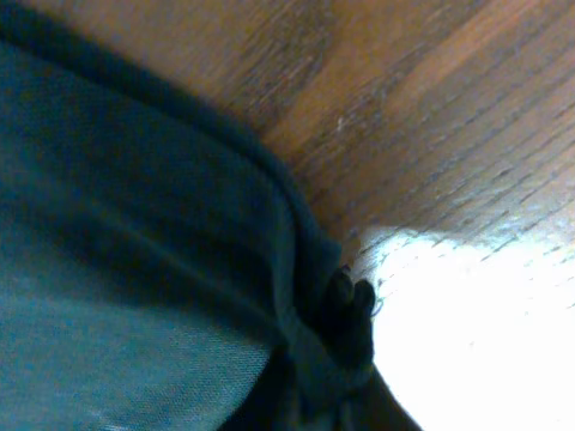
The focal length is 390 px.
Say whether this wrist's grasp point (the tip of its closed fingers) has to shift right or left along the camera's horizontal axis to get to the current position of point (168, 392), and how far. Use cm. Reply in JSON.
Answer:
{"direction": "left", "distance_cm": 4.0}

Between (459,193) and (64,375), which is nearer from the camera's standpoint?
(459,193)

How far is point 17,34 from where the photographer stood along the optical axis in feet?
0.244

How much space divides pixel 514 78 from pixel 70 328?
11.4cm

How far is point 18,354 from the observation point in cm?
10.9

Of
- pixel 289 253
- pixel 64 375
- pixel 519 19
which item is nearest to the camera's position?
pixel 519 19

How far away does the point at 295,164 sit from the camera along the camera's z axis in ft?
0.258

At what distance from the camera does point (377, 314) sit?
3.62 inches

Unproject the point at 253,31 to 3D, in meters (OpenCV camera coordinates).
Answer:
(-0.006, -0.033, 0.069)

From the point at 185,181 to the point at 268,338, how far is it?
0.042 meters

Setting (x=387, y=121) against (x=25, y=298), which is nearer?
(x=387, y=121)

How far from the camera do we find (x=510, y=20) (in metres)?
0.063

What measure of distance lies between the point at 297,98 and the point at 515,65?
0.130 feet

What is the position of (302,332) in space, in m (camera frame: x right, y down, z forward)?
(0.003, 0.025, 0.083)

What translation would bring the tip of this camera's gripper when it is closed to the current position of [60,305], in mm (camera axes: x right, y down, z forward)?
(-62, -13, 3)

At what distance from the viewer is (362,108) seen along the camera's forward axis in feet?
0.238

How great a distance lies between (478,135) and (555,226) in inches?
1.08

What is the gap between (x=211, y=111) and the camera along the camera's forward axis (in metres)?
0.076

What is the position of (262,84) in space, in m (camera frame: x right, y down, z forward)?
(-0.004, -0.024, 0.073)

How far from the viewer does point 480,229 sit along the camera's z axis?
8.0 centimetres

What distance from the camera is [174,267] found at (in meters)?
0.092

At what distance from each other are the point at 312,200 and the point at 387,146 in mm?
19

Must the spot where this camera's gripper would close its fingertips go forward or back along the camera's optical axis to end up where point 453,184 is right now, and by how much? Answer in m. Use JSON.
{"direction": "back", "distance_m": 0.018}

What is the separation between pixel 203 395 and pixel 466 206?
0.273 feet

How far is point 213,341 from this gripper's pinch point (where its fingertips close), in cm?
2.6

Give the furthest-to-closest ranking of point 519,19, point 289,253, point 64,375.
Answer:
point 64,375, point 289,253, point 519,19

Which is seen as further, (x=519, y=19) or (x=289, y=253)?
(x=289, y=253)
